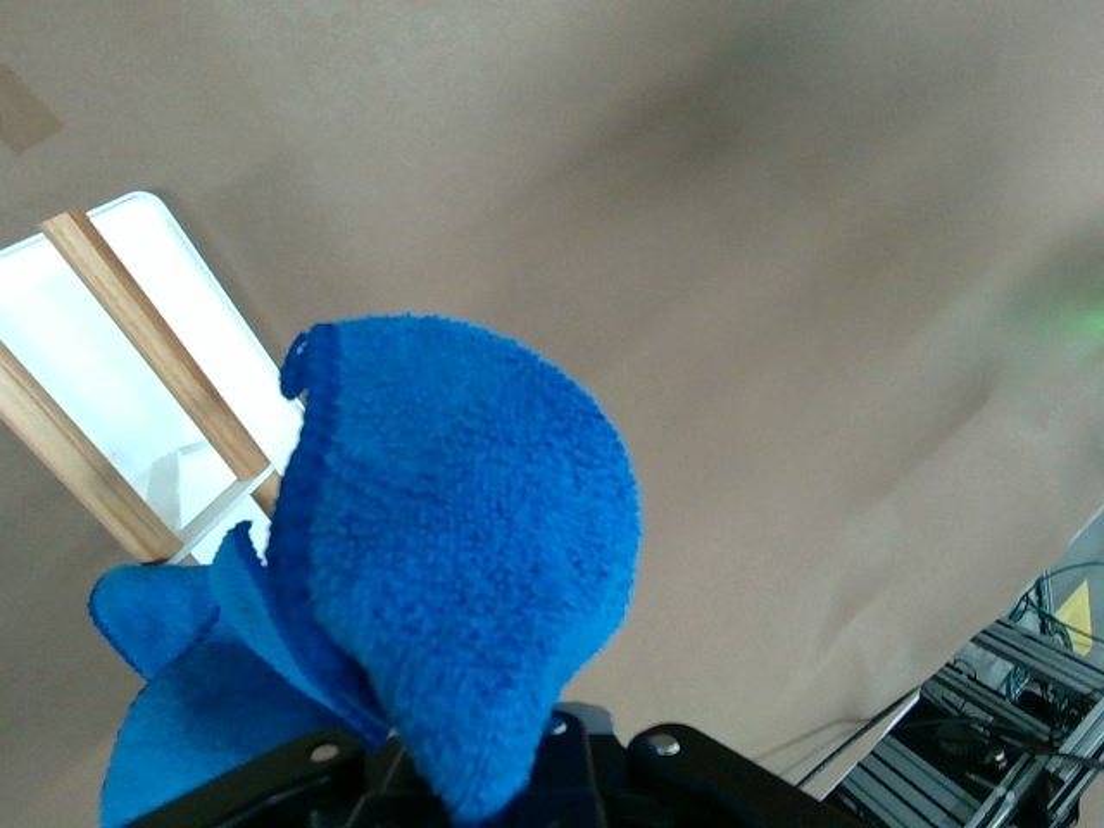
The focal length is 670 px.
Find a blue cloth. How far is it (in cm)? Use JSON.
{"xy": [451, 556], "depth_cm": 9.6}
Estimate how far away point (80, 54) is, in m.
0.301
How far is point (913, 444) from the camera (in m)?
0.679
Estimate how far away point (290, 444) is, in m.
0.383
